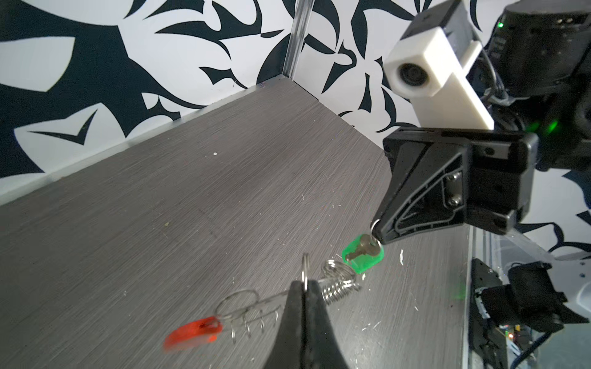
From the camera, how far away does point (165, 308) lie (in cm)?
28.6

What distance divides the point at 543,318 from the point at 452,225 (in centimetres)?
37.0

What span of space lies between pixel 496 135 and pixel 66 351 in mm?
467

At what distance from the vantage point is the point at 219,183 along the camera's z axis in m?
0.421

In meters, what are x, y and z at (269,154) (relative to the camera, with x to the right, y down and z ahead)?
(-0.076, -0.054, 0.505)

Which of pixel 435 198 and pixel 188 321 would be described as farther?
pixel 188 321

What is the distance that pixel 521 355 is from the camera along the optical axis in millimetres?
383

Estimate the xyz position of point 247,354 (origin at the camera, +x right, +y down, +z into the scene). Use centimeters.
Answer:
(-7.5, 23.0, 28.5)

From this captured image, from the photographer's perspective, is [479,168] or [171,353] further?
[171,353]

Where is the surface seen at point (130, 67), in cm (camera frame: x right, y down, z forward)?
(-30.1, -18.1, 36.1)

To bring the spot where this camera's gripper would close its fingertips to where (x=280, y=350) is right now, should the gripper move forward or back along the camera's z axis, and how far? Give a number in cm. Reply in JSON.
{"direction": "back", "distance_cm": 3.6}

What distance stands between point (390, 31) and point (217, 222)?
60.3cm

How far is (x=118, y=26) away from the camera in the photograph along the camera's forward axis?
318mm

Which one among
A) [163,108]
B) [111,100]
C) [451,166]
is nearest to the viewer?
[451,166]

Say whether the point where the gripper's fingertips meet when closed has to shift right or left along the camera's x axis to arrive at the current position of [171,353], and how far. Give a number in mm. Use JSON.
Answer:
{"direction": "left", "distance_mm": 166}

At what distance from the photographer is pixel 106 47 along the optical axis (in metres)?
0.320

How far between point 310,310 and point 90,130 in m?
0.490

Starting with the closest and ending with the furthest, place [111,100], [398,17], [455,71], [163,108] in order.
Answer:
[455,71], [111,100], [163,108], [398,17]

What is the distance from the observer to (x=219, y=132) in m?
0.493

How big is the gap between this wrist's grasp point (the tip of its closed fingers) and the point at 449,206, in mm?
137

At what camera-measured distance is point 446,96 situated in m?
0.146

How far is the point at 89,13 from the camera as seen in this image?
0.286m

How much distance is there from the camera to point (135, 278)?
0.294m

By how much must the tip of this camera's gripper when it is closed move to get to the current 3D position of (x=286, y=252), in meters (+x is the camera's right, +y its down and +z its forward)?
(-0.027, 0.079, 0.287)

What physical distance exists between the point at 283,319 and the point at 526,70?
235 millimetres

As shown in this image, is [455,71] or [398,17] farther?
[398,17]

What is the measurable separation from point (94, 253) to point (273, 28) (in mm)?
615
